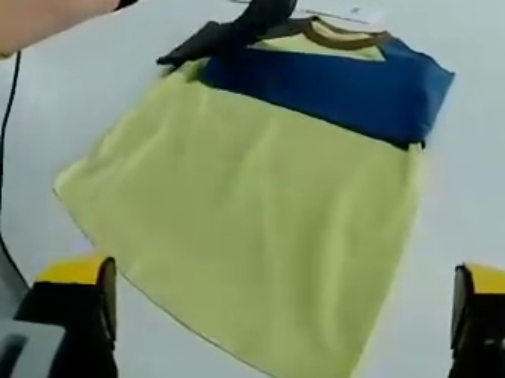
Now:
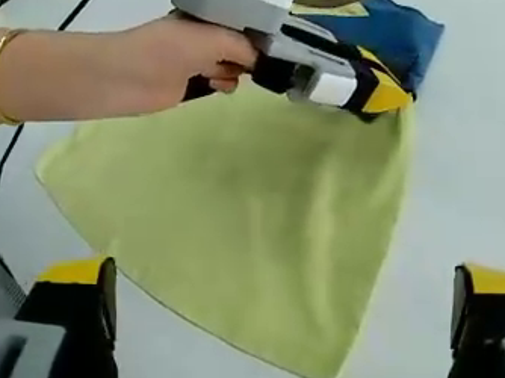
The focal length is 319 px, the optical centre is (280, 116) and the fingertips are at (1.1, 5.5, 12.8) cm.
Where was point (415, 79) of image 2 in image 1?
[424, 127]
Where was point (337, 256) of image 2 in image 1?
[345, 281]
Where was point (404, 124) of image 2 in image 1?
[412, 170]
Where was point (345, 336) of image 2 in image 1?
[350, 355]
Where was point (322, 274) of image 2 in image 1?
[330, 297]
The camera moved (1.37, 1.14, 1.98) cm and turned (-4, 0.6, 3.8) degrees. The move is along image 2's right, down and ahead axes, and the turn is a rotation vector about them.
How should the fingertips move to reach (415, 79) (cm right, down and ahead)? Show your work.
Same point in image 1: (424, 127)
Lens distortion: too large to triangulate
Depth ≈ 28.0 cm
Right of the camera ≈ 12.6 cm
Down from the camera ≈ -3.5 cm
Offset = (right, down, depth) − fingertips = (12.6, -3.5, 28.0) − (1.1, 5.5, 12.8) = (11.5, -9.0, 15.2) cm
Between the fingers? no
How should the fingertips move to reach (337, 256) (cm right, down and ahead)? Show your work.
Same point in image 1: (345, 281)
Lens distortion: too large to triangulate
Depth ≈ 20.1 cm
Right of the camera ≈ 3.9 cm
Down from the camera ≈ 9.6 cm
Offset = (right, down, depth) − fingertips = (3.9, 9.6, 20.1) − (1.1, 5.5, 12.8) = (2.8, 4.1, 7.3) cm
Between the fingers? no
